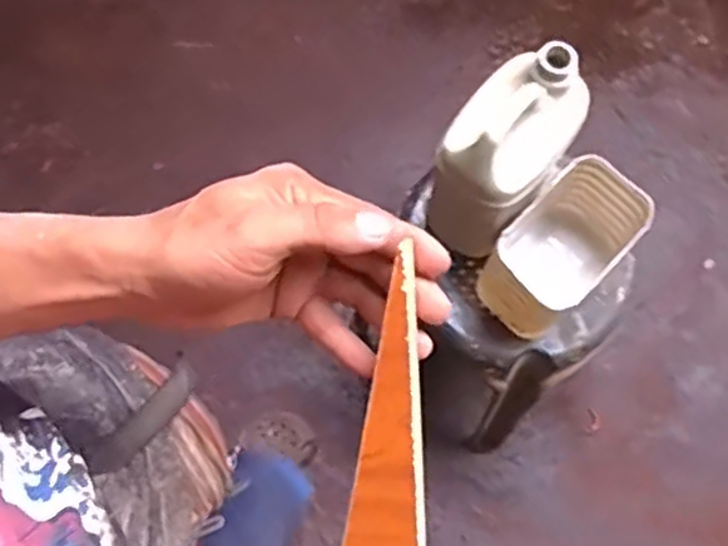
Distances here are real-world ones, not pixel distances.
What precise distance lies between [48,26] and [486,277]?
1.18m

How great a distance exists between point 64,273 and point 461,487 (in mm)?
1155

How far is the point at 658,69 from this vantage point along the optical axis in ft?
5.25

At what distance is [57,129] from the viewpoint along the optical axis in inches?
61.26

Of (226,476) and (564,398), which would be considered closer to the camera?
(226,476)

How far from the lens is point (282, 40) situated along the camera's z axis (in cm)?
152.7

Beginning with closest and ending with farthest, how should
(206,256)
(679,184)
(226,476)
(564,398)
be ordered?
(206,256), (226,476), (564,398), (679,184)

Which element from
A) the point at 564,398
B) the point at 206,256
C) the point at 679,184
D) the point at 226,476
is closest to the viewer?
the point at 206,256

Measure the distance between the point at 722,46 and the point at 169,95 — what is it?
115.1cm

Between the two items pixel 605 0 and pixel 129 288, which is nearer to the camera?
pixel 129 288

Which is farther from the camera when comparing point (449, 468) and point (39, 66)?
point (39, 66)

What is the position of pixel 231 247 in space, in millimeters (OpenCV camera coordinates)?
(-56, -11, 327)

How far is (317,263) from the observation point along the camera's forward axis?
38.1 centimetres

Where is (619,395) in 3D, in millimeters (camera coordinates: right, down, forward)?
(471, 225, 1425)

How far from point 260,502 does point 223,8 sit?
114.3 cm

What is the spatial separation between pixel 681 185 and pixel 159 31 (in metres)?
1.09

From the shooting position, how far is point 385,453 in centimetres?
35.9

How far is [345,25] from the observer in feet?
5.04

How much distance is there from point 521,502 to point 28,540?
1.12m

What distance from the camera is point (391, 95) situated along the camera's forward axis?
148.7 cm

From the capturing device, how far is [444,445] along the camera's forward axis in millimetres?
1409

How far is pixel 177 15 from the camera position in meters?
1.58

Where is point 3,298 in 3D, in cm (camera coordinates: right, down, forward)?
(-16.8, 1.2, 36.2)
